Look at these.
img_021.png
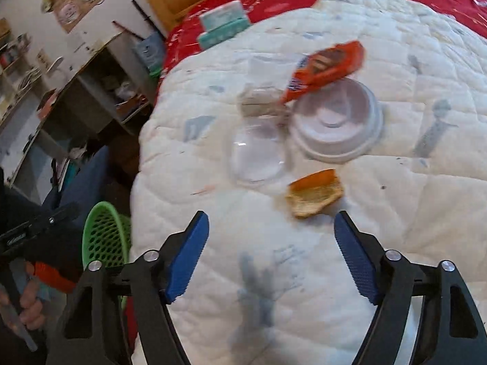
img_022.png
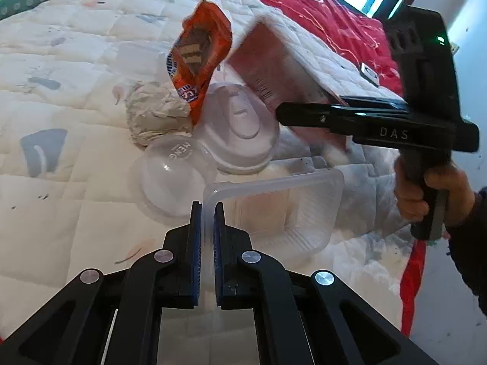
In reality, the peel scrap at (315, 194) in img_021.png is 3 cm wide.
